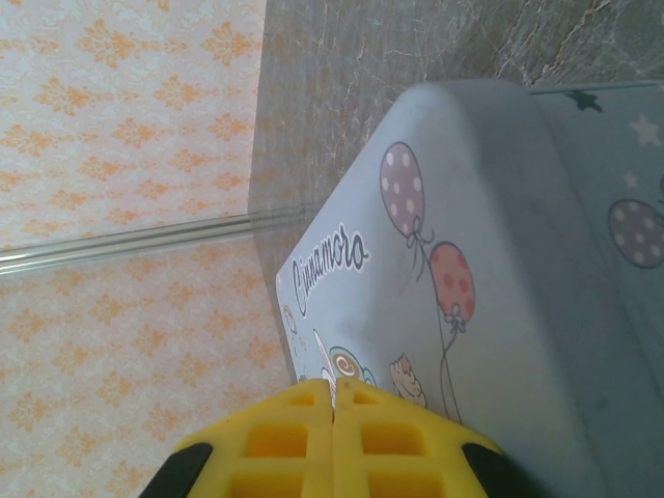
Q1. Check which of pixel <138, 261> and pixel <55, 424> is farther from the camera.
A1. pixel <138, 261>

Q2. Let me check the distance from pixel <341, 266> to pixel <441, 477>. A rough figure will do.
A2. 67mm

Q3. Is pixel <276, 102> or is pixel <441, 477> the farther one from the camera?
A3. pixel <276, 102>

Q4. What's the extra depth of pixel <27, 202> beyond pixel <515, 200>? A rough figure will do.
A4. 546mm

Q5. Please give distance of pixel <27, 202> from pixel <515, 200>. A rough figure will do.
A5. 739mm

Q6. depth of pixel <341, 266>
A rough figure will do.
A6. 118mm

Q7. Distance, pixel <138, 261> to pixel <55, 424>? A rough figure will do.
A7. 295mm

